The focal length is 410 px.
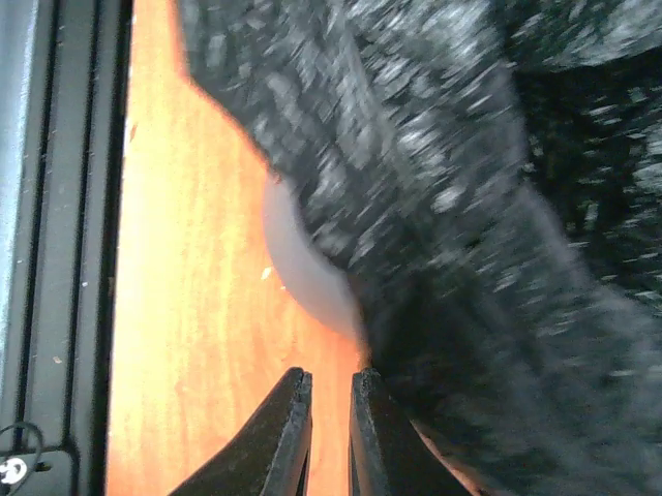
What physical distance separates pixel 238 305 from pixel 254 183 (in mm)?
107

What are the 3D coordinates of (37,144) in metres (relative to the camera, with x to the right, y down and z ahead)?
(-0.228, -0.079, 0.311)

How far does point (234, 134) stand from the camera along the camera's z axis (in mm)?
356

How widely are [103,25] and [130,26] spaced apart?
21 mm

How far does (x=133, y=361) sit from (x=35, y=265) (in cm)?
10.3

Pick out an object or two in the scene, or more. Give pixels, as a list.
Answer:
- bag (465, 206)

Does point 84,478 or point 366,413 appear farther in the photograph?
point 84,478

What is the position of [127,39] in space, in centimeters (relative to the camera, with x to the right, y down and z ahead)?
(-17.5, -17.8, 34.5)

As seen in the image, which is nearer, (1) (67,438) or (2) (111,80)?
(1) (67,438)

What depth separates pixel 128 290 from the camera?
316 millimetres

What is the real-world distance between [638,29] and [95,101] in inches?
14.41

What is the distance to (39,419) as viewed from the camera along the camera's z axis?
0.286 meters

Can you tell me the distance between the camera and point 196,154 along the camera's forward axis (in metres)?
0.345

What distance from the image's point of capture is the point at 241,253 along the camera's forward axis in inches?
13.58

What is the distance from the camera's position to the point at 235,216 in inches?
13.68

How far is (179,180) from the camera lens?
13.31 inches

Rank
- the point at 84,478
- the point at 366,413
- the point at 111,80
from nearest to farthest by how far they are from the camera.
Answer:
the point at 366,413 < the point at 84,478 < the point at 111,80

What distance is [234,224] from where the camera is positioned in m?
0.346
